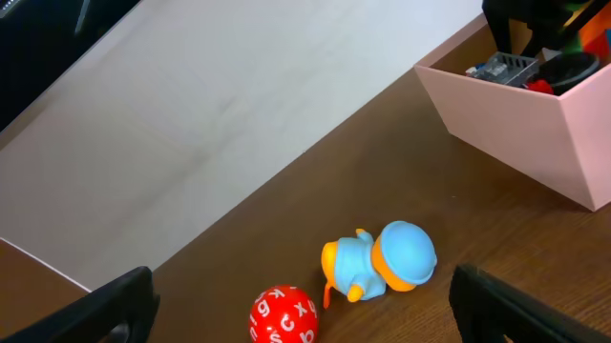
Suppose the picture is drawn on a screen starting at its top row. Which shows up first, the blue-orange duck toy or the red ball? The blue-orange duck toy
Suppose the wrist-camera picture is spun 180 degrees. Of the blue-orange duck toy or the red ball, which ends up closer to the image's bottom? The blue-orange duck toy
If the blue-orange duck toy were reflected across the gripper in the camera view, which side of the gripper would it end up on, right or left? Left
